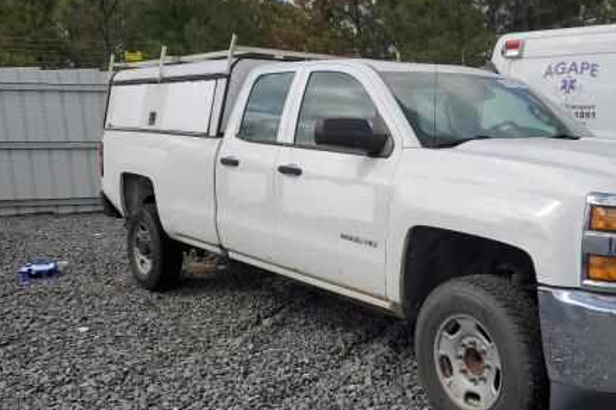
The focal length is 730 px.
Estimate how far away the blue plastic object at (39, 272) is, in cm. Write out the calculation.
Opposite edges: (18, 273), (59, 267)
True span ~ 37.6 cm
Span in pixels = sqrt((59 - 18)**2 + (273 - 267)**2) = 41 px
Distance from the camera = focal length * true span / span in pixels = 730 * 37.6 / 41 = 669.5 cm
